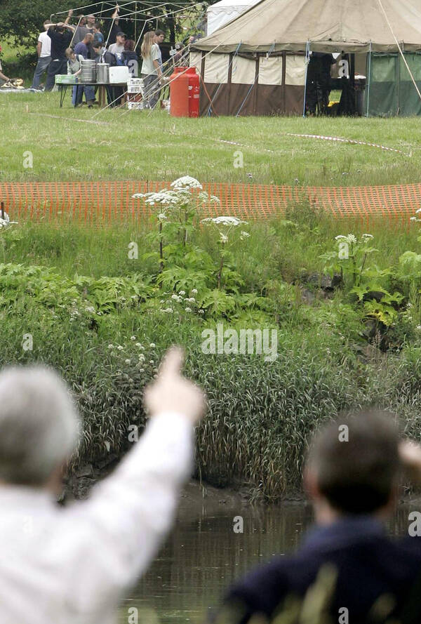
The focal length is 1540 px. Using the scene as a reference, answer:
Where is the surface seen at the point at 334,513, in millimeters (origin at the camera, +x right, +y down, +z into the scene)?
(325, 528, 4027)

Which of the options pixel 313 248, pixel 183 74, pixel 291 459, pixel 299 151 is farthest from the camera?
pixel 183 74

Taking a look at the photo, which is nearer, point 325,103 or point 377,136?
point 377,136

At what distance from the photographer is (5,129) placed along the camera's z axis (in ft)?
87.1

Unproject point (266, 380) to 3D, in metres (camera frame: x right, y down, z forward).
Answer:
(0.59, 0.72, 16.24)

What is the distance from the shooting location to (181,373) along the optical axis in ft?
53.4

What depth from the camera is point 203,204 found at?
64.6 ft

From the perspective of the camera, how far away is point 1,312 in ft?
56.0

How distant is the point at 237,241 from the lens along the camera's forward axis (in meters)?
19.3

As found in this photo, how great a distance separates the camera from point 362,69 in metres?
34.1

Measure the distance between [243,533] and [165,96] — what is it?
20.5 meters

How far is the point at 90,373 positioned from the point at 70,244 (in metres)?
3.31

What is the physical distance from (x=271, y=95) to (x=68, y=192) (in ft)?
42.3

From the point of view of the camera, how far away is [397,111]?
107 ft

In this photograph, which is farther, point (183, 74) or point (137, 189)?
point (183, 74)

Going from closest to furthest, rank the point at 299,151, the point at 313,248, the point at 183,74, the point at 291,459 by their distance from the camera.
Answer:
the point at 291,459 < the point at 313,248 < the point at 299,151 < the point at 183,74

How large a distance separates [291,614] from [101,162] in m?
19.6

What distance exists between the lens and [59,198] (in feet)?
66.9

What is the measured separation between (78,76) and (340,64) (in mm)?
5608

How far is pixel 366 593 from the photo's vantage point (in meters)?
3.94

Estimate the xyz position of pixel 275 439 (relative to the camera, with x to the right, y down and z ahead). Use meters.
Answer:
(0.68, 1.33, 16.09)

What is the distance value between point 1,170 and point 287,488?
8.28 meters

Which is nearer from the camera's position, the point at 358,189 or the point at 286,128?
the point at 358,189
